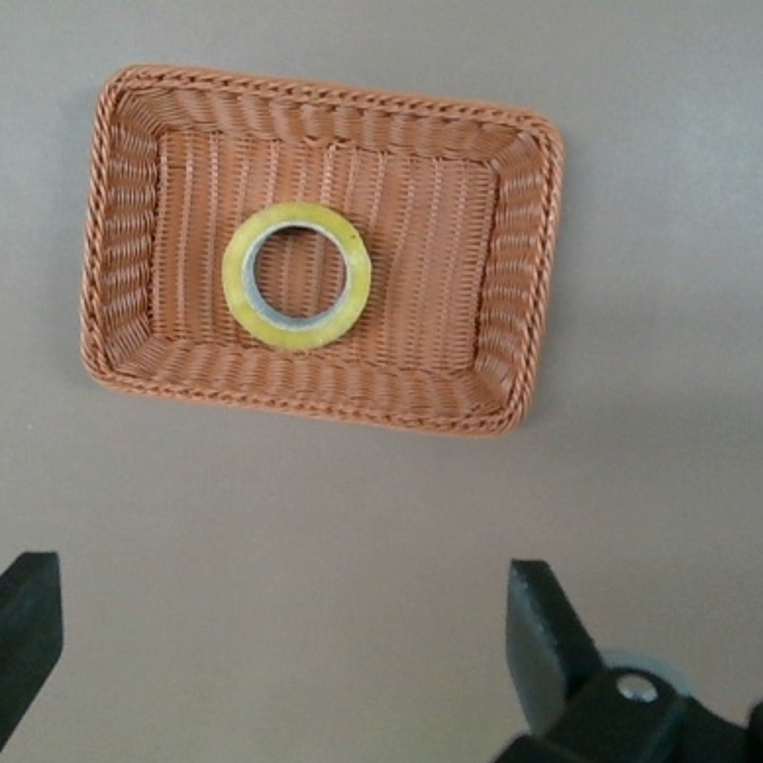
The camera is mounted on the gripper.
Give me the fingertip distance to the tape.
Around 42.0 cm to the tape.
